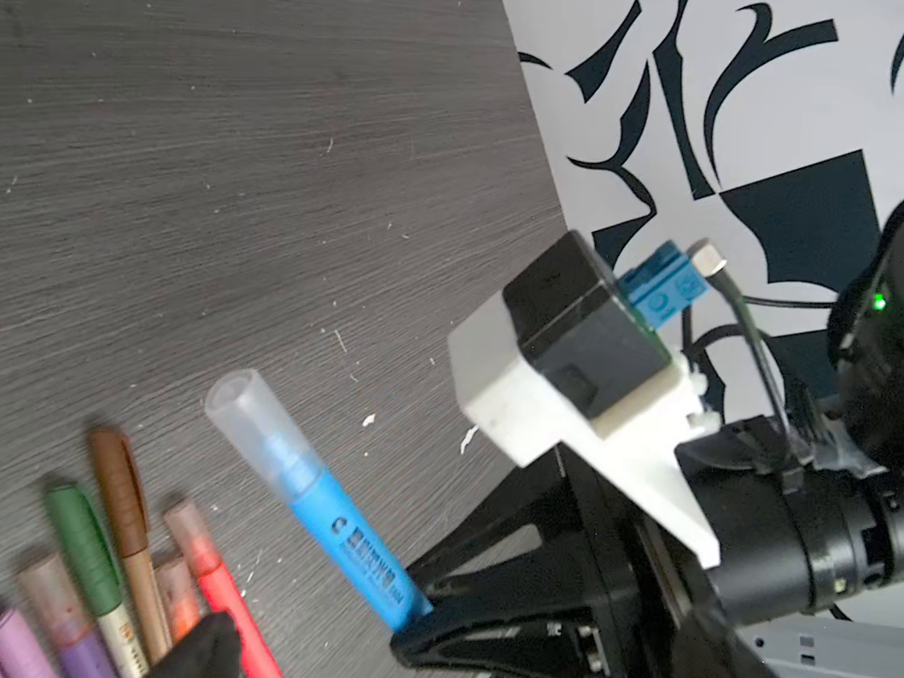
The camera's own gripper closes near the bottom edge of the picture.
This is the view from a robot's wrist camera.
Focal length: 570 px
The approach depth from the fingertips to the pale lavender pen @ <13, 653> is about 9 cm.
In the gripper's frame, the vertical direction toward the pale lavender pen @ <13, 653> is down.
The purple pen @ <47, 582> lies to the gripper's left.
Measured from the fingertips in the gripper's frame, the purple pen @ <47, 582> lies 17 cm left, 12 cm down and 11 cm forward.
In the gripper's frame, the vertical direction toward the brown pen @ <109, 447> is down.
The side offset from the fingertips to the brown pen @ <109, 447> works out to 16 cm left.
